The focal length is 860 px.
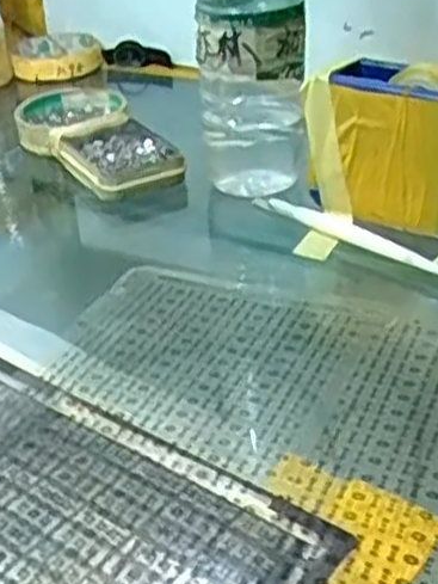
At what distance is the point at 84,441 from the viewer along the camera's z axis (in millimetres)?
343

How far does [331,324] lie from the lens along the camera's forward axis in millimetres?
408

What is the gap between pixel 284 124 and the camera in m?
0.548

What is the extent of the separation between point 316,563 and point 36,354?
0.602ft

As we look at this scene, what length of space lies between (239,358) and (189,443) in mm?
63

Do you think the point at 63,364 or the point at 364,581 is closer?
the point at 364,581

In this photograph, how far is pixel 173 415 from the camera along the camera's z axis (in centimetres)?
35.5

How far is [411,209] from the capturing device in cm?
48.7

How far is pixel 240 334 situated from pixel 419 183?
147mm

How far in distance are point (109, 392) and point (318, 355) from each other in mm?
96

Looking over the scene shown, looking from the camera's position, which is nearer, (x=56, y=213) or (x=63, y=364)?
(x=63, y=364)

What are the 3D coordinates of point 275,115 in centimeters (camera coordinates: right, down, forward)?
(3.6, -11.5, 56.1)

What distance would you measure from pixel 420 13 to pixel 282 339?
384 millimetres

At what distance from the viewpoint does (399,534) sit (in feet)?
0.954

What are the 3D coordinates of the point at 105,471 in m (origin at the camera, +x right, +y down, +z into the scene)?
(-0.043, 0.069, 0.326)

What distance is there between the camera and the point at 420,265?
0.456 metres

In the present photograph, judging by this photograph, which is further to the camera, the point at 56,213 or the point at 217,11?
the point at 56,213

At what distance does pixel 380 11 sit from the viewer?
2.330 feet

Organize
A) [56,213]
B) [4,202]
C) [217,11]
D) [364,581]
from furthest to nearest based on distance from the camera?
1. [56,213]
2. [4,202]
3. [217,11]
4. [364,581]

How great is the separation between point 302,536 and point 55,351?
168 mm

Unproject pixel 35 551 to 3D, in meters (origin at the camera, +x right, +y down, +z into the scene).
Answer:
(-0.063, 0.089, 0.293)

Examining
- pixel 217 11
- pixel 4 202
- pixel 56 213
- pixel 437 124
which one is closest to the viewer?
pixel 437 124

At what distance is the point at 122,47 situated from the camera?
0.826 meters
